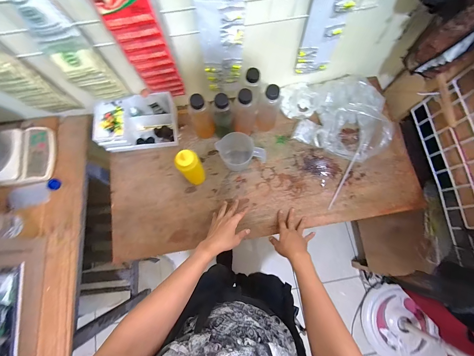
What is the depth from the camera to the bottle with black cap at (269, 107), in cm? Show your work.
Edges: (272, 83), (264, 131)
Real size parallel to the image plane ≈ 14.8 cm
Size in pixels = sqrt((272 - 264)^2 + (131 - 83)^2) = 49 px
Focal length ≈ 220 px
Distance from the camera = focal length * real size / size in pixels = 220 * 14.8 / 49 = 66.4 cm
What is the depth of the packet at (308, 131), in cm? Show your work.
Edges: (292, 133), (320, 145)
Real size parallel to the image plane ≈ 10.2 cm
Size in pixels = sqrt((320 - 292)^2 + (145 - 133)^2) = 30 px
Distance from the camera = focal length * real size / size in pixels = 220 * 10.2 / 30 = 74.8 cm
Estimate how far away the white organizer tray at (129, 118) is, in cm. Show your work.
Edges: (92, 127), (177, 117)
Real size parallel to the image plane ≈ 27.7 cm
Size in pixels = sqrt((177 - 92)^2 + (127 - 117)^2) = 86 px
Distance from the camera = focal length * real size / size in pixels = 220 * 27.7 / 86 = 70.9 cm
